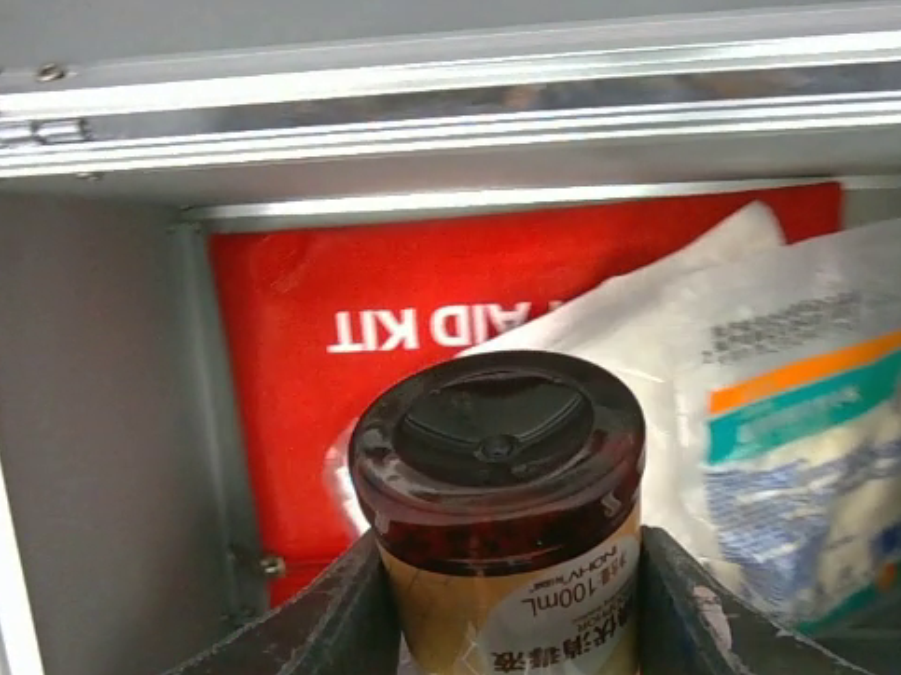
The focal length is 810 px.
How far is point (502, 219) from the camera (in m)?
0.240
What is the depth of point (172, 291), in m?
0.258
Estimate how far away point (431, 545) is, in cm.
11.4
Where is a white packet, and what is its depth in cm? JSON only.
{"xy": [827, 340], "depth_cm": 20.0}
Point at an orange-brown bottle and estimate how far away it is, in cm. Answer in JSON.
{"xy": [497, 444], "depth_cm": 12.4}
